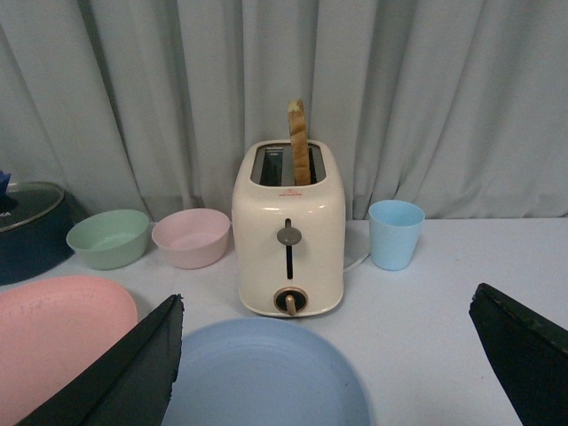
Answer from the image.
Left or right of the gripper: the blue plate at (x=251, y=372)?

left

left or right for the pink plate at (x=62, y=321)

left

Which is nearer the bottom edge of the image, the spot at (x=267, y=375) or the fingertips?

the spot at (x=267, y=375)

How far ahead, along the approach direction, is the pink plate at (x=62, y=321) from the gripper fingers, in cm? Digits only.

23.0

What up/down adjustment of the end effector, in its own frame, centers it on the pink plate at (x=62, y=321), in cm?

25.5 down

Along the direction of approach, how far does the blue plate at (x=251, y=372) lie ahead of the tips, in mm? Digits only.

158

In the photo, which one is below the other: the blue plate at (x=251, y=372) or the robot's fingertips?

the blue plate at (x=251, y=372)

